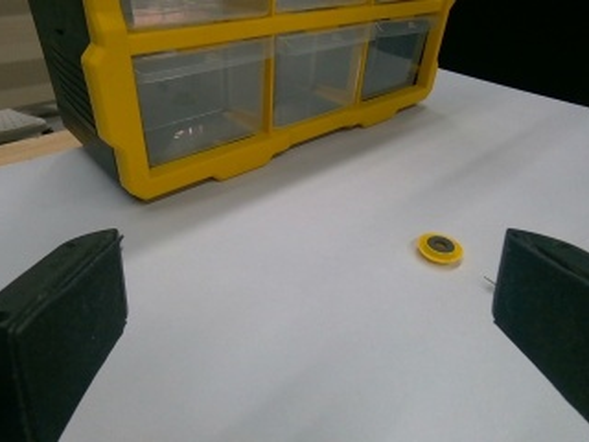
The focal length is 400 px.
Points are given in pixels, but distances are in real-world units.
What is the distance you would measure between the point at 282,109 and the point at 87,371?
318mm

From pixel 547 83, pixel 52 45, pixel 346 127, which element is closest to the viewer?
pixel 52 45

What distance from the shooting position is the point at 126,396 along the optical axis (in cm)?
17.5

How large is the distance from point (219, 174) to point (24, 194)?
0.507 feet

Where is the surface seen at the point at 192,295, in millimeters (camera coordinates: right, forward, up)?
(-59, 228, -43)

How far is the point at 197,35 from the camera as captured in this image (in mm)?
262

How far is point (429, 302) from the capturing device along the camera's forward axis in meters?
0.239

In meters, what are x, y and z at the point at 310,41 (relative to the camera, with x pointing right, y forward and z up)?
(0.013, 0.333, 0.149)

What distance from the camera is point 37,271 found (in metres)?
0.067

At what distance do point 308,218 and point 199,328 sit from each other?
0.406ft

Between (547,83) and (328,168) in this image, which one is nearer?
(328,168)

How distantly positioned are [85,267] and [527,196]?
1.184 ft

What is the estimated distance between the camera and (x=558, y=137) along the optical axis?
45.2cm

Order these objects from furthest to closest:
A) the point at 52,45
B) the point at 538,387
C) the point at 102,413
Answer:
the point at 52,45, the point at 538,387, the point at 102,413

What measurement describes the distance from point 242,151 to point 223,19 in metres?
0.101

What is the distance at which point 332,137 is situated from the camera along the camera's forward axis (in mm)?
420

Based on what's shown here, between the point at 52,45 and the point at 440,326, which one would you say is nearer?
the point at 440,326

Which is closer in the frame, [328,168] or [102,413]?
[102,413]

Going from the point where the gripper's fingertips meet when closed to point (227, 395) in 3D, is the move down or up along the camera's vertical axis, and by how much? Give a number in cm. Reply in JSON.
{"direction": "down", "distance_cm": 7.2}

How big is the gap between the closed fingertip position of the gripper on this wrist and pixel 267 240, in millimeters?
163

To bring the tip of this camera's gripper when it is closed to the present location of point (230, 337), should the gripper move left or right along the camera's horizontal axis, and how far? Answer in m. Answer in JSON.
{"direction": "left", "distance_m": 0.035}

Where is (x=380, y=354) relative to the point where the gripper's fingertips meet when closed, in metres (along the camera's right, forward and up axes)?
(0.042, 0.093, -0.060)

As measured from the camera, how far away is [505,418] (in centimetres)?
18.4

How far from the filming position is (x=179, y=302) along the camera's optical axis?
0.733 feet

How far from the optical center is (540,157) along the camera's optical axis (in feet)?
1.337

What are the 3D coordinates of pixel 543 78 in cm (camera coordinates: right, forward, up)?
(41.9, 70.1, 24.1)

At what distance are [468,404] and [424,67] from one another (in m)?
0.408
